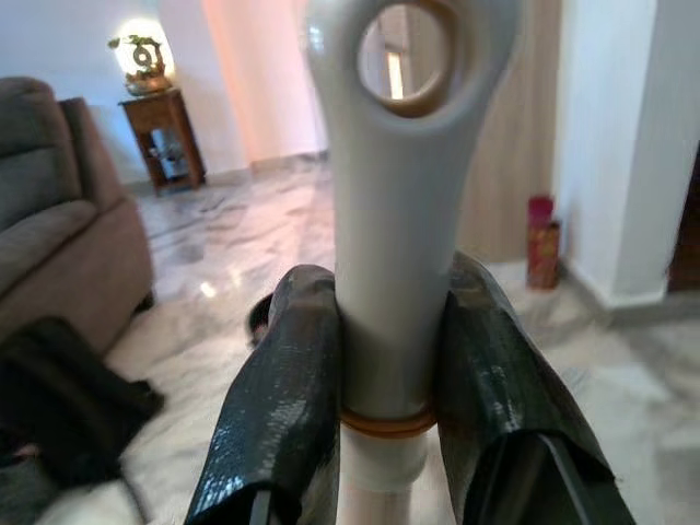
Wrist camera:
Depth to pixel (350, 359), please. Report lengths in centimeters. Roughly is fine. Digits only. 8
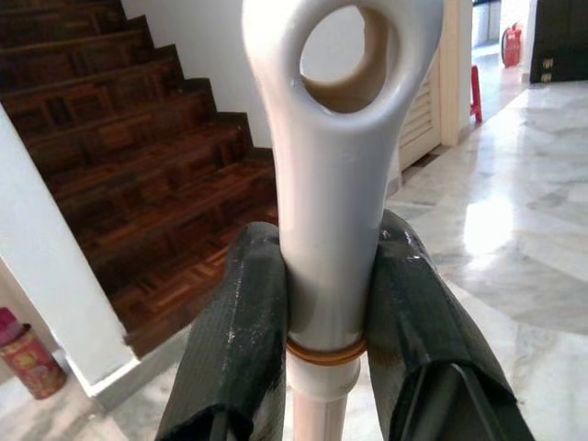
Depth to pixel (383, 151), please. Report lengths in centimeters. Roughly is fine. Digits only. 6
